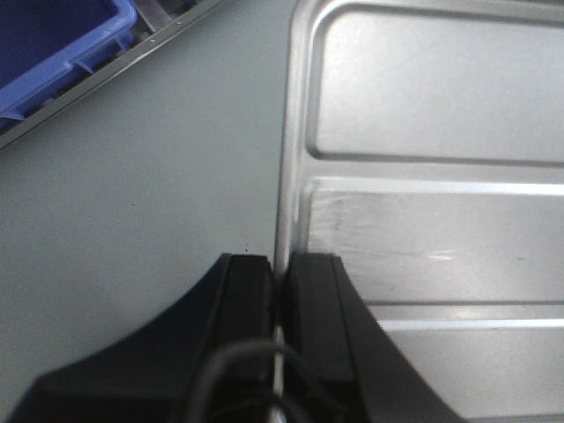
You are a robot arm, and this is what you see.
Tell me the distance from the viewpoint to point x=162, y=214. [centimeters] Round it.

Roughly 92 centimeters

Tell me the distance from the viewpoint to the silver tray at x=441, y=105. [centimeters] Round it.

Roughly 12 centimeters

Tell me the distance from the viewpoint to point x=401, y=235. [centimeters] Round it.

Roughly 13 centimeters

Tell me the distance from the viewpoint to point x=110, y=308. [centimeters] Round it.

Roughly 91 centimeters

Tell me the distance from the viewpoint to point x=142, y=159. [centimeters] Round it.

Roughly 92 centimeters

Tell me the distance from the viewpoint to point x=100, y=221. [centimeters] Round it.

Roughly 91 centimeters

